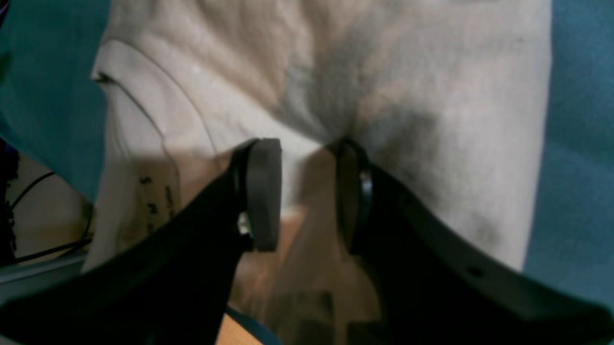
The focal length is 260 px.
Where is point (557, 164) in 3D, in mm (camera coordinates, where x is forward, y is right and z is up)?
(103, 99, 3)

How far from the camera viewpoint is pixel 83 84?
22.6cm

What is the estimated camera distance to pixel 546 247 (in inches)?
4.17

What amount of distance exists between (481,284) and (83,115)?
29.9cm

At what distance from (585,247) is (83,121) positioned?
0.339 meters

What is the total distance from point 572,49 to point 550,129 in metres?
0.031

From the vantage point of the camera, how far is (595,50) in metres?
0.096

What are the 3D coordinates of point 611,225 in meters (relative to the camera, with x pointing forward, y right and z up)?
(0.097, 0.115, -0.020)

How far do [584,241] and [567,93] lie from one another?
5.8cm

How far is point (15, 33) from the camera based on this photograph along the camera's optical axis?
0.259 metres

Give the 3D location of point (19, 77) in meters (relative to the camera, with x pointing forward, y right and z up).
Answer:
(0.264, -0.297, 0.098)

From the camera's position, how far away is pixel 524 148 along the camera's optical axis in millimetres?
100

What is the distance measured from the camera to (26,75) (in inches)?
10.19

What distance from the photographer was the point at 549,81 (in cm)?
10.3

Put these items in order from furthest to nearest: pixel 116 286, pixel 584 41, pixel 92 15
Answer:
pixel 92 15 > pixel 584 41 > pixel 116 286

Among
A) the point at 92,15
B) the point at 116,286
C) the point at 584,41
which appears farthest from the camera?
the point at 92,15

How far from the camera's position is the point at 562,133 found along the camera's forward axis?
0.102 m

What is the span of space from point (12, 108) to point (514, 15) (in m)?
0.432

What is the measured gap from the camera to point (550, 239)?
0.105 m

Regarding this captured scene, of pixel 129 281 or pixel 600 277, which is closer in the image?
pixel 129 281

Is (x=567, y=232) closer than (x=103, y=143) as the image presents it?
Yes

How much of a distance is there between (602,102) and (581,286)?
0.072 m

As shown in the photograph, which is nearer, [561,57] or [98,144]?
[561,57]
